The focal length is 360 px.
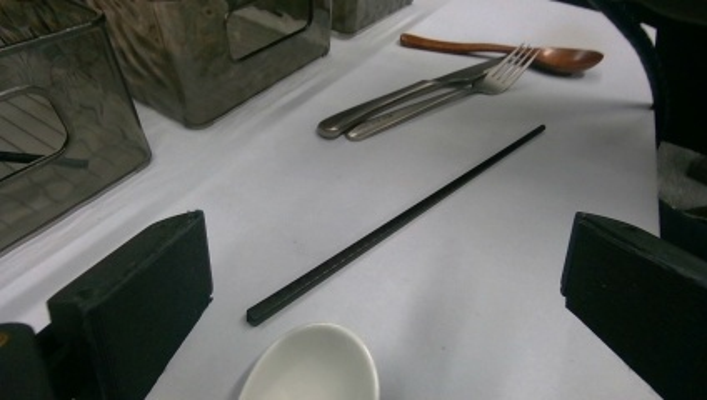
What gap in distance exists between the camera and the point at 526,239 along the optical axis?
0.621ft

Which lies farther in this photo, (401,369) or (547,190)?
(547,190)

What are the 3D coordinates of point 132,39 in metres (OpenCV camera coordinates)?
(-0.120, -0.087, 0.195)

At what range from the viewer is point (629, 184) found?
0.755 feet

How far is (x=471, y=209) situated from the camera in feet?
0.657

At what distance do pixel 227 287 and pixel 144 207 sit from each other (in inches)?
2.55

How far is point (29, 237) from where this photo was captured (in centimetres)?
15.8

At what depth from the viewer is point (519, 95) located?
294mm

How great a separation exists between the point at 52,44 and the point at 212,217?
91 mm

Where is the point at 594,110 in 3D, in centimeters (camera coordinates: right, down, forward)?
(19.7, -7.2, 29.2)

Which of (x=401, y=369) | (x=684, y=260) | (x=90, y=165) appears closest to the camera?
(x=684, y=260)

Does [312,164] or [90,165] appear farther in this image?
[312,164]

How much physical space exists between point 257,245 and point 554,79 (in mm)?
301

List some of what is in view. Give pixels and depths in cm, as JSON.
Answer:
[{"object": "white spoon", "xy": [312, 365], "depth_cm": 13.4}, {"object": "black chopstick", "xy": [392, 227], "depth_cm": 18.3}]

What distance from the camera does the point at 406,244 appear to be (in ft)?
0.586

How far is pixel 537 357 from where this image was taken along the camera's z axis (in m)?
0.146

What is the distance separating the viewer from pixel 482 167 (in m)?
0.224

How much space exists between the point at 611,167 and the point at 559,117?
0.057 metres
